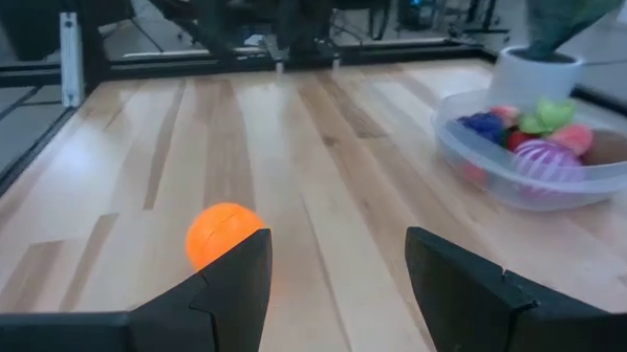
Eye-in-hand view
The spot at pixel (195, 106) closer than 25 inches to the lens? Yep.
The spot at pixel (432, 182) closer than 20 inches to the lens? Yep.
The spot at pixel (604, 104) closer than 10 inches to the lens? Nope.
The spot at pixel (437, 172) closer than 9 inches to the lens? Nope.
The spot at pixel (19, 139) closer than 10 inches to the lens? Nope.
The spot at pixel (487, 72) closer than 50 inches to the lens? Yep.
